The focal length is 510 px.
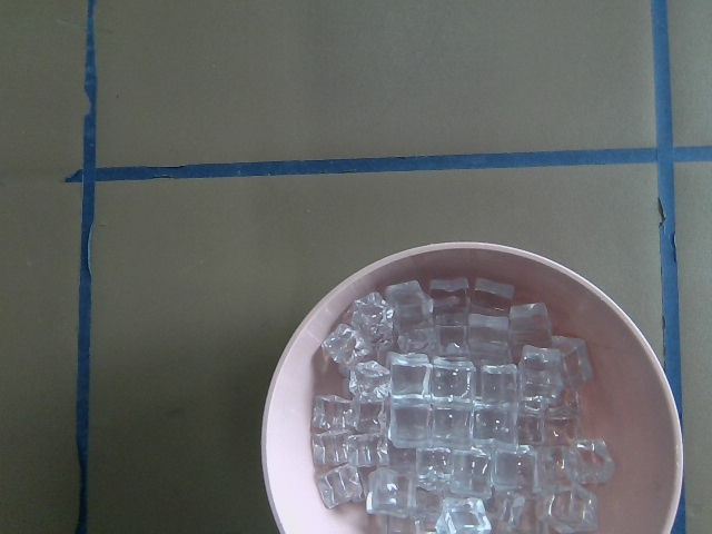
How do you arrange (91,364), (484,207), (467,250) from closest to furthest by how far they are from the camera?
(467,250) → (484,207) → (91,364)

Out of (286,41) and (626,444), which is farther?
(286,41)

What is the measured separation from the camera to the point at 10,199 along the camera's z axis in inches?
15.23

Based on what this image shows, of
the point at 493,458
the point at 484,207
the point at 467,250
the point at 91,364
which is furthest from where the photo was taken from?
the point at 91,364

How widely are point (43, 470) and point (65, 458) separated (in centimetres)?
1.9

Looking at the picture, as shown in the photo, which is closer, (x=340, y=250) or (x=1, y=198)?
(x=340, y=250)

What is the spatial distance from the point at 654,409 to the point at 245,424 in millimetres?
253

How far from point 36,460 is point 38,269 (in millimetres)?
140

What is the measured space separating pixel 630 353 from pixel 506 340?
0.206 feet

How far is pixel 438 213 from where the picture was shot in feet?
1.156

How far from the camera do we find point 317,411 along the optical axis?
1.014 feet

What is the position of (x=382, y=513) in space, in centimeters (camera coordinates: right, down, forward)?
(1.4, 14.4, 29.8)

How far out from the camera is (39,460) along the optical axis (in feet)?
1.233

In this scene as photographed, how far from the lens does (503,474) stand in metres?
0.286

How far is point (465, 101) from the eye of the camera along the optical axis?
1.161ft

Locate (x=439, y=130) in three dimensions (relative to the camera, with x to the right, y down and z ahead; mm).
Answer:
(57, -93, 355)

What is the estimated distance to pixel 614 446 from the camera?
284 millimetres

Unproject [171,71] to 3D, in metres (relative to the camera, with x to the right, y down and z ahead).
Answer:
(-0.136, -0.142, 0.377)

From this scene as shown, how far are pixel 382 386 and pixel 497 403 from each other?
0.214 ft

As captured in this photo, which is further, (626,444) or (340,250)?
(340,250)

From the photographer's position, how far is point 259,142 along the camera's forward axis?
368 millimetres

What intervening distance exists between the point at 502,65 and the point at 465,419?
0.236m

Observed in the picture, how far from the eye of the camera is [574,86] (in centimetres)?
34.7
